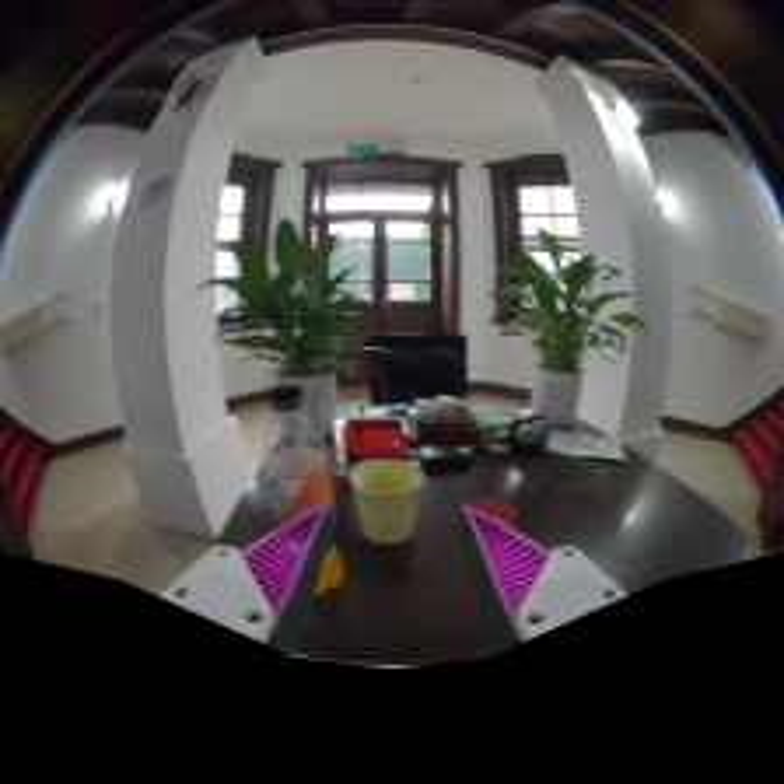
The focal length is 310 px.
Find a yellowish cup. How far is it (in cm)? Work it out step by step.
Location: (386, 516)
Edges: (355, 502), (418, 502)
Size in pixels = 418 - 355 = 63 px
Real size: about 8.5 cm
Depth = focal length * real size / size in pixels = 310 * 8.5 / 63 = 41.8 cm
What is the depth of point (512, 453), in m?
0.693
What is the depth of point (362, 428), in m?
0.708
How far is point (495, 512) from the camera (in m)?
0.474
